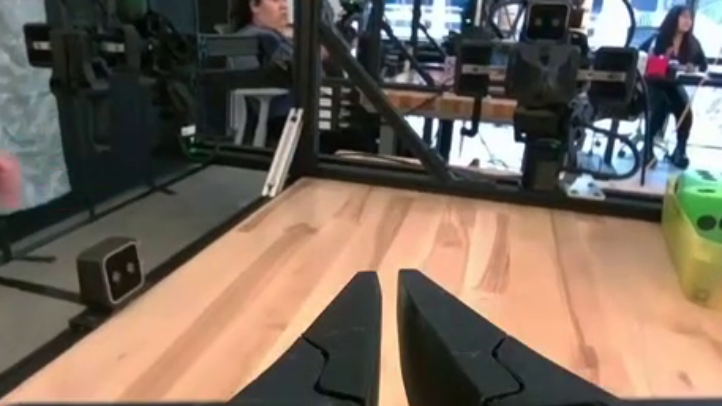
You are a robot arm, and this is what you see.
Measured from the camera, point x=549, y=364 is 6.9 centimetres away.
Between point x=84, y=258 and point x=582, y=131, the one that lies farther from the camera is point x=582, y=131.
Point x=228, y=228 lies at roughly 60.9 centimetres from the camera.
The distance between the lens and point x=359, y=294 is 9.3 centimetres.
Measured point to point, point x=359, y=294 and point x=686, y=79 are 469.1 centimetres apart.
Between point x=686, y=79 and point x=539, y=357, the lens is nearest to point x=539, y=357.
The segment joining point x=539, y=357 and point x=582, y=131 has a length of 69.4 centimetres.
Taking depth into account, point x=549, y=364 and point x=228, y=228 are 57.1 centimetres apart.
